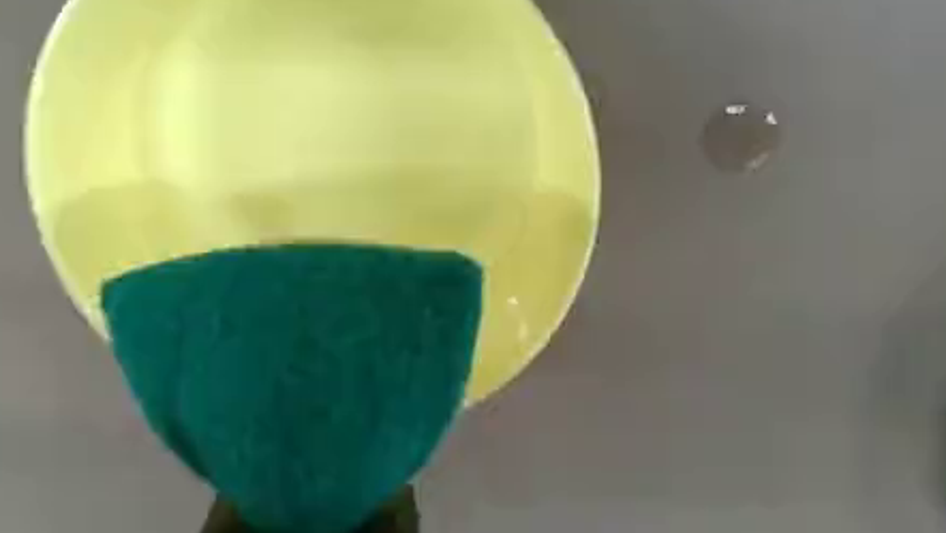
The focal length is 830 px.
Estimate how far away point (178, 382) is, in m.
0.14
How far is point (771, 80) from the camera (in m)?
0.19
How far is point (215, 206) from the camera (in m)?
0.21
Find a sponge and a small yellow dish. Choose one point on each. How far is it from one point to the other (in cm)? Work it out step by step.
Sponge: at (292, 377), depth ≈ 13.2 cm
Small yellow dish: at (315, 69), depth ≈ 19.8 cm
Gap in the image plane ≈ 6.5 cm
Depth gap = 19.8 - 13.2 = 6.6 cm
Total distance = sqrt(gap in the image plane^2 + depth gap^2) = sqrt(6.5^2 + 6.6^2) = 9.3 cm
